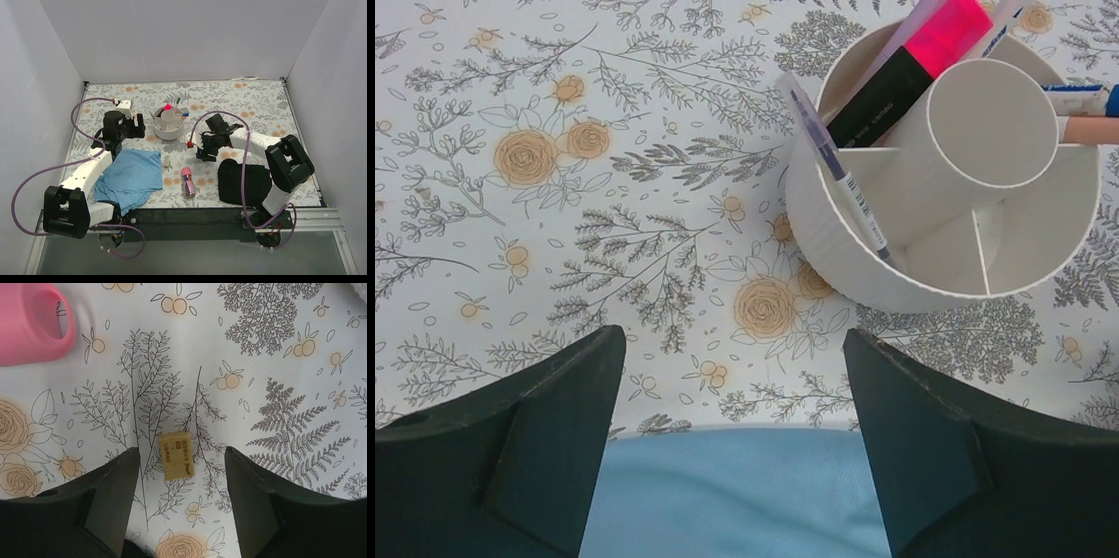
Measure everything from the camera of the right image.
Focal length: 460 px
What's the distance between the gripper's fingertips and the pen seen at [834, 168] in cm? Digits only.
10.3
